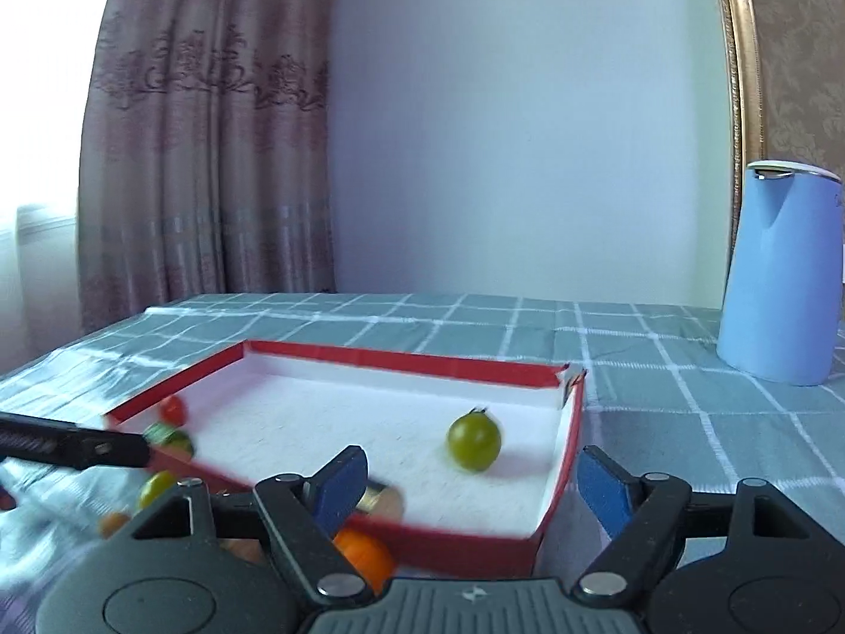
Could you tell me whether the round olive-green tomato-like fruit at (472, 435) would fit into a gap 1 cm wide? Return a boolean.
false
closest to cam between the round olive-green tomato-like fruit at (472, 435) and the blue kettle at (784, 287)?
round olive-green tomato-like fruit
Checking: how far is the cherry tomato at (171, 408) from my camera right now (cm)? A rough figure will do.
29
